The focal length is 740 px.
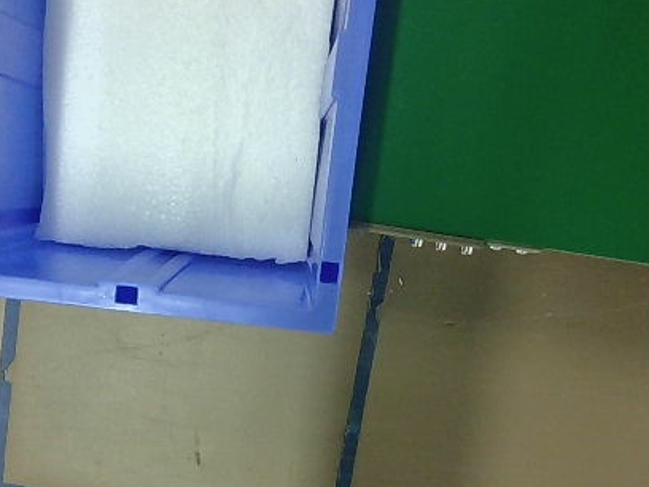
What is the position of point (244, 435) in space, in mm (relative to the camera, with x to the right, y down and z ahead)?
(-55, 131, 494)

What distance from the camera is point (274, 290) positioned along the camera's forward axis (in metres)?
0.391

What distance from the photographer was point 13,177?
41.3 cm

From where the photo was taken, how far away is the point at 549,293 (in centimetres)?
49.6

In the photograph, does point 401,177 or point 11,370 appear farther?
point 11,370

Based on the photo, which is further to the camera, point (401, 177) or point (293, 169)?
point (293, 169)

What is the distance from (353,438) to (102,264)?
0.689 ft

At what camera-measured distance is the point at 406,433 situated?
49.9 cm

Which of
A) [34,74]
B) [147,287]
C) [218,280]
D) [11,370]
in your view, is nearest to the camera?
[147,287]

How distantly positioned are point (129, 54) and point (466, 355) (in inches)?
11.27

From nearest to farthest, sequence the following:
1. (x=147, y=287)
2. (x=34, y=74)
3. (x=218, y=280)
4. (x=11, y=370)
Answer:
(x=147, y=287)
(x=218, y=280)
(x=34, y=74)
(x=11, y=370)

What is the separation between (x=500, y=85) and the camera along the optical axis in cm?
41.1

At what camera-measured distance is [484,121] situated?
0.412 m

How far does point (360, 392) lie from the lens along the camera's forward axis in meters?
0.495

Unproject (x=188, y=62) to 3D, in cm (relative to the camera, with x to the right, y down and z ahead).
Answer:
(-8.0, -10.6, 43.8)

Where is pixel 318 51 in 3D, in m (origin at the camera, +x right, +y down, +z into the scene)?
(-0.004, -0.111, 0.441)

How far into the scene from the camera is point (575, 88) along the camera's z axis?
41.3 cm

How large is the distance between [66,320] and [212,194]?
13.7 cm

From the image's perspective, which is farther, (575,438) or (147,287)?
(575,438)

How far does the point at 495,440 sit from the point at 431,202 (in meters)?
0.188

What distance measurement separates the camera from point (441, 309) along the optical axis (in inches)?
19.41

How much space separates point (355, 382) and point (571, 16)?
0.254 metres

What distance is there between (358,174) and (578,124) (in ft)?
0.396
